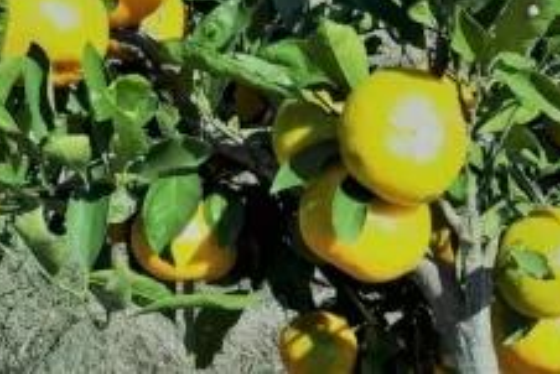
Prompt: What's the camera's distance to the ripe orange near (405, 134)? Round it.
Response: The ripe orange near (405, 134) sits about 122cm away.

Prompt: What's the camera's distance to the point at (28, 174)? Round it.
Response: The point at (28, 174) sits about 128cm away.

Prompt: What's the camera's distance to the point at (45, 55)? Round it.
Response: The point at (45, 55) sits about 124cm away.

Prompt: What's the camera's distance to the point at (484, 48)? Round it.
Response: The point at (484, 48) sits about 124cm away.

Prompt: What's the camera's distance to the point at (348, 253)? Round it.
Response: The point at (348, 253) sits about 124cm away.

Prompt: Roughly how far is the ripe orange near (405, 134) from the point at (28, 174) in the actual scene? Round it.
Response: Just about 22cm.

